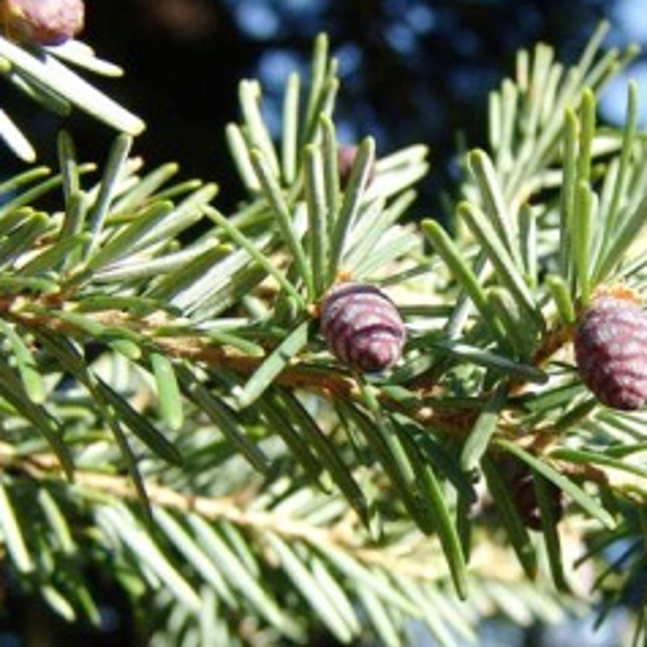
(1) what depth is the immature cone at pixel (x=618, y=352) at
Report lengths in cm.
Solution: 18.9 cm
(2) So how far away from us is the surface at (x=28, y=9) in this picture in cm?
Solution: 18.6 cm
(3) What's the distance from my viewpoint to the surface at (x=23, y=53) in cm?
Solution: 18.8 cm
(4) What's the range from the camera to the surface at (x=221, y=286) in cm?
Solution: 21.4 cm
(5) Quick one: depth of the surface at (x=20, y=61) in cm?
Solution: 18.7 cm
